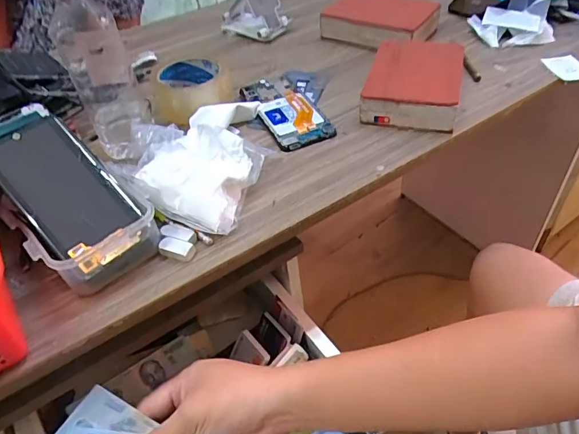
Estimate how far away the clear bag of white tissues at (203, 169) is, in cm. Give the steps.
Endpoints: (136, 168), (261, 168)
Actual size ≈ 13.2 cm
Size in the image = 261 − 136 = 125 px
Focal length ≈ 450 px
Depth = focal length × actual size ÷ size in the image = 450 × 13.2 ÷ 125 = 47.5 cm
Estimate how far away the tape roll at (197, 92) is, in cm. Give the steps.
Endpoints: (152, 95), (233, 95)
Actual size ≈ 10.8 cm
Size in the image = 233 − 152 = 81 px
Depth = focal length × actual size ÷ size in the image = 450 × 10.8 ÷ 81 = 60.0 cm
